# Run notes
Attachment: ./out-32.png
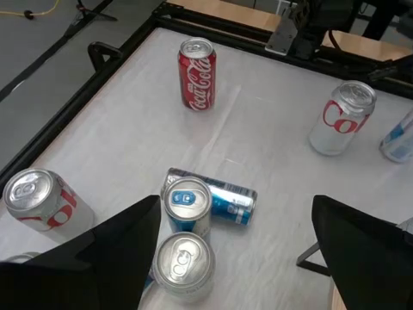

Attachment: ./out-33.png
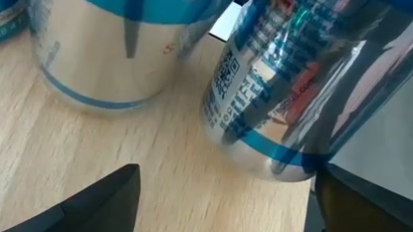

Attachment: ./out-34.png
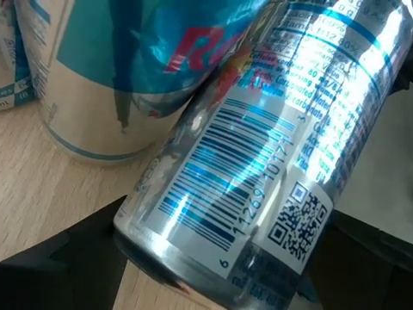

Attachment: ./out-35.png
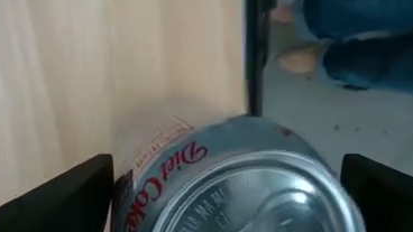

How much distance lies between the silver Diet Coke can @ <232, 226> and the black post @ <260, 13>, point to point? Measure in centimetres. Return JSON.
{"result_cm": 30}
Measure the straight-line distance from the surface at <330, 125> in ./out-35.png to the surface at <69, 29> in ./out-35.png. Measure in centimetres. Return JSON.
{"result_cm": 128}
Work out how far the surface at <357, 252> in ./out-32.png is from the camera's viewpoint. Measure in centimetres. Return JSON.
{"result_cm": 8}
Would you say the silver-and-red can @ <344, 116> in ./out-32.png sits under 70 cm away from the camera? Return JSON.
{"result": true}
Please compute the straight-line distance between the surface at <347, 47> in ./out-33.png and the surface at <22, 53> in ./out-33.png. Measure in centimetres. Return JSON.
{"result_cm": 11}
